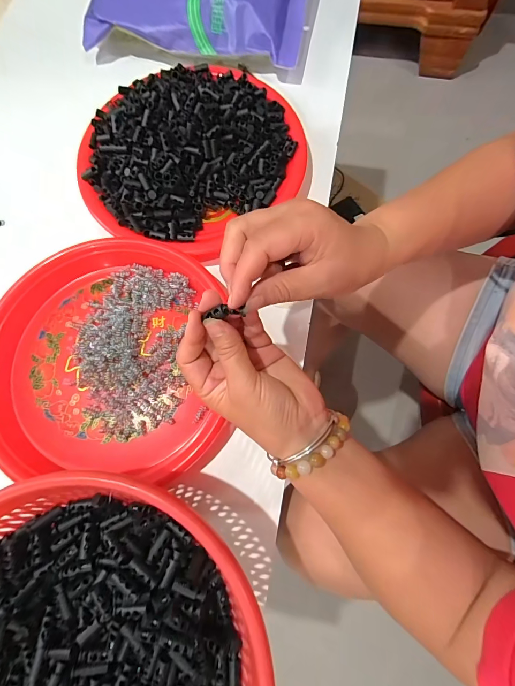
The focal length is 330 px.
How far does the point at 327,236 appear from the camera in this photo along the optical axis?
20.7 centimetres

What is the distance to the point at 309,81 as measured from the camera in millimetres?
433

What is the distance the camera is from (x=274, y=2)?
16.44 inches

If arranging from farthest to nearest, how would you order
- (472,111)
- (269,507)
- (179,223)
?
(472,111)
(179,223)
(269,507)

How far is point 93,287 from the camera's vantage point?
0.364 m

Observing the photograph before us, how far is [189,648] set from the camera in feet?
0.730

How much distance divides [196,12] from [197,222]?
28.2cm

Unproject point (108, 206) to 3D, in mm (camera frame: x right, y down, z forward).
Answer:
(-165, -151, 364)

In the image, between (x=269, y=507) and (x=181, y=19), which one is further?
(x=181, y=19)

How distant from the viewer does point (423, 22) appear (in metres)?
0.956

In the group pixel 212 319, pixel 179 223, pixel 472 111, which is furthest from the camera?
pixel 472 111

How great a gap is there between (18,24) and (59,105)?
0.542ft

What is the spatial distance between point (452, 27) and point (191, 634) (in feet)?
4.817

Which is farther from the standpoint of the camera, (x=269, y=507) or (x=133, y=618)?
(x=269, y=507)

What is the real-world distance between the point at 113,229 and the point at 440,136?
3.771 feet

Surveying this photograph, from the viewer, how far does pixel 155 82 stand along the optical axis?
37.4cm

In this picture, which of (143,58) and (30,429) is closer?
(30,429)

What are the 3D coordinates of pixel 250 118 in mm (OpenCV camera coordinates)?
(-8, -256, 376)

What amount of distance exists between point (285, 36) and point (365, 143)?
77.6cm

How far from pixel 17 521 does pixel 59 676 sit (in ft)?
0.361

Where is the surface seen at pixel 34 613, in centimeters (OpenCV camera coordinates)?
(-16.9, 20.5, 24.9)

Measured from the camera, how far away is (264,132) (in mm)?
384

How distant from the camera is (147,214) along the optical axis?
356mm
